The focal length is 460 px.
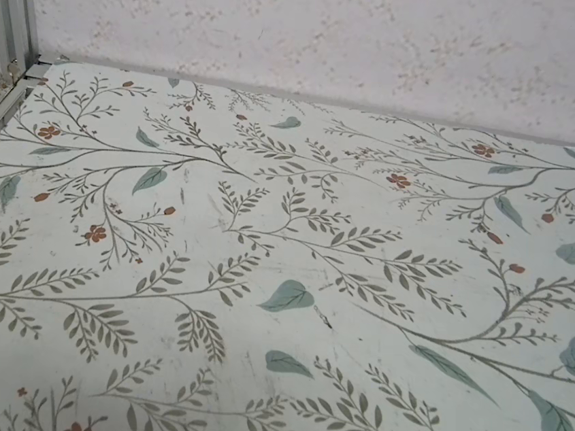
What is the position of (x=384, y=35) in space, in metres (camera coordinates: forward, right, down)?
(0.441, 0.077, -0.148)

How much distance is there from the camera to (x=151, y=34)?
16.69 inches

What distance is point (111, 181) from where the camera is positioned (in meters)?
0.295

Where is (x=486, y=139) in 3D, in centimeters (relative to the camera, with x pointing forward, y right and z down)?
(43.9, 15.1, -5.9)

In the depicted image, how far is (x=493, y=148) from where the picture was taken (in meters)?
0.432

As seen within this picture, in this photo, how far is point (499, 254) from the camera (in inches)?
13.40

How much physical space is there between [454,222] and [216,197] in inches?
6.26

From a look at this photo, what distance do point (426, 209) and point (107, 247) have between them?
8.58 inches

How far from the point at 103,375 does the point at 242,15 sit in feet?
1.072

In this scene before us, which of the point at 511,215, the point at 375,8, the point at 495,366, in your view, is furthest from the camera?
the point at 375,8

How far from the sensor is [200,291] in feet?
0.835

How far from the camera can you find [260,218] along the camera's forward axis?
1.009 feet

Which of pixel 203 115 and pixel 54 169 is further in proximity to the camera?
pixel 203 115

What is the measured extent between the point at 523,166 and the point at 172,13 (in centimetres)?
31.1

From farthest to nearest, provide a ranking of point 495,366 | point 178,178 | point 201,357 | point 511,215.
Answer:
1. point 511,215
2. point 178,178
3. point 495,366
4. point 201,357

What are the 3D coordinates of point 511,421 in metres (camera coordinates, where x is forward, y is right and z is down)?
(0.256, 0.097, 0.089)

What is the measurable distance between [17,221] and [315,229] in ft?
0.622

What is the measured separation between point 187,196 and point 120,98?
12.5 centimetres

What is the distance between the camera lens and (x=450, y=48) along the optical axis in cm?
45.2

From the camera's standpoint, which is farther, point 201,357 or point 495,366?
point 495,366

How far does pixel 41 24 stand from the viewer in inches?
16.06

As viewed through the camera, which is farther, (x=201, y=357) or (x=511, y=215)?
(x=511, y=215)

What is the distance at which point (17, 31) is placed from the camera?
1.272 ft
